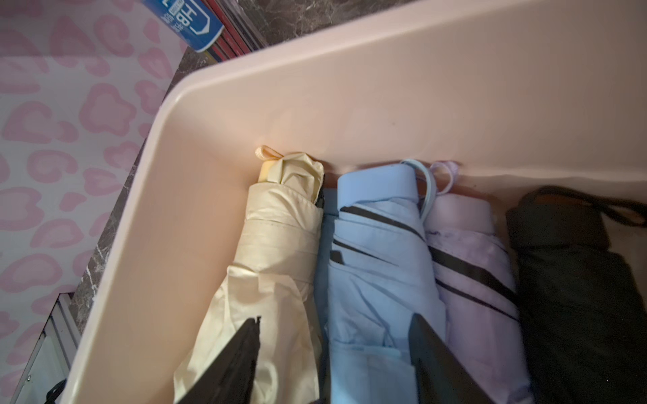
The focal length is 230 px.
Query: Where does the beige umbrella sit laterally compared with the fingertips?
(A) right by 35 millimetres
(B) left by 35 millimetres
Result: (B) left by 35 millimetres
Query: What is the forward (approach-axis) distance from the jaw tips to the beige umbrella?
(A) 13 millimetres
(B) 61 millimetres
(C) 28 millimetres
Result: (C) 28 millimetres
